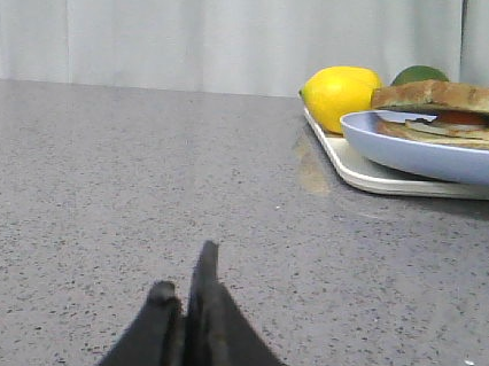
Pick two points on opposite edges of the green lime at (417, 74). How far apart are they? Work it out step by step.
Real size ≈ 5.0 cm
Opposite edges: (396, 76), (442, 72)
Apparent size = √((442 - 396)² + (76 - 72)²) = 46 px
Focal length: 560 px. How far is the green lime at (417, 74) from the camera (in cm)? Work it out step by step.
Distance from the camera = focal length × real size / apparent size = 560 × 5.0 / 46 = 60.9 cm
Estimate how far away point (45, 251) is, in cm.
33.4
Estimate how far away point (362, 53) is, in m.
0.756
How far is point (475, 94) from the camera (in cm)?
44.7
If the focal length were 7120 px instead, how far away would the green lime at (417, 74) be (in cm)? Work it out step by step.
Distance from the camera = focal length × real size / apparent size = 7120 × 5.0 / 46 = 773.9 cm
